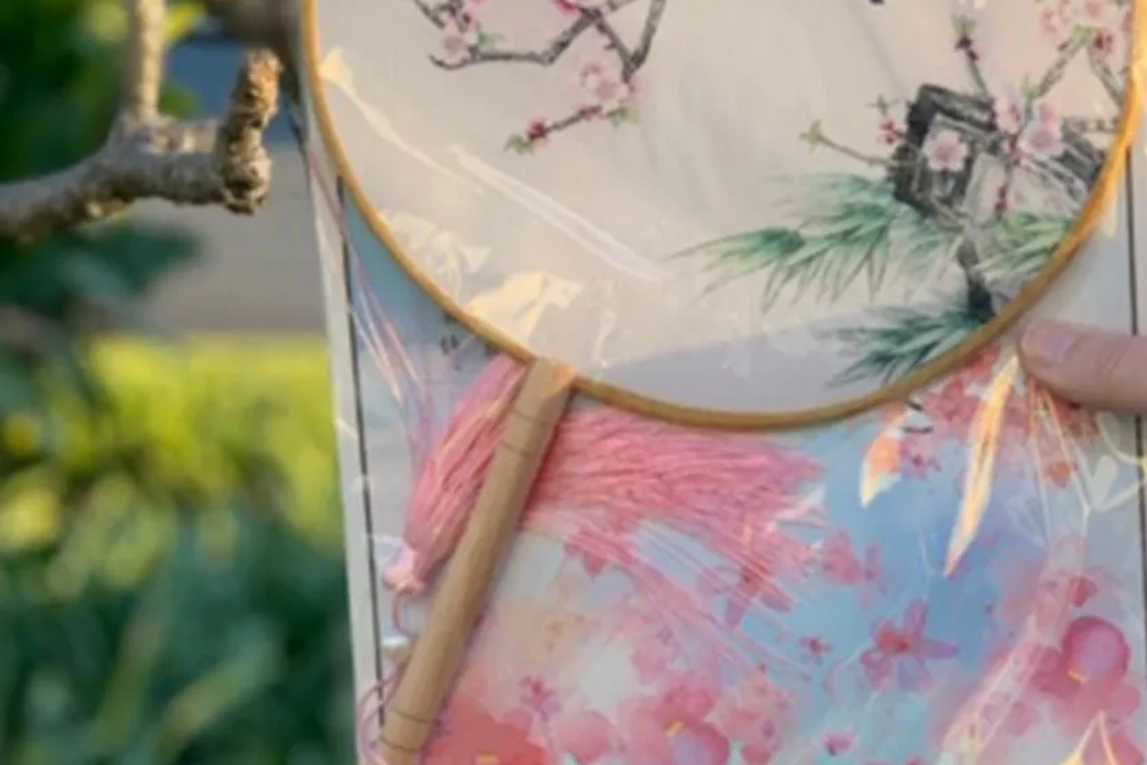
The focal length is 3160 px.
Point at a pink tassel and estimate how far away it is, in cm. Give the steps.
Location: (613, 491)
Edges: (415, 477), (796, 503)
Size in the image = sqrt((796 - 415)^2 + (503 - 477)^2) = 382 px
True size ≈ 10.9 cm
Depth = focal length * true size / size in the image = 3160 * 10.9 / 382 = 90.2 cm
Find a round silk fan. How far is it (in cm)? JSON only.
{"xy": [717, 26], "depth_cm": 89.2}
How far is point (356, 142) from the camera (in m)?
0.899
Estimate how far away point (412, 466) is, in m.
0.905
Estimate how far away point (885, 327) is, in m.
0.898
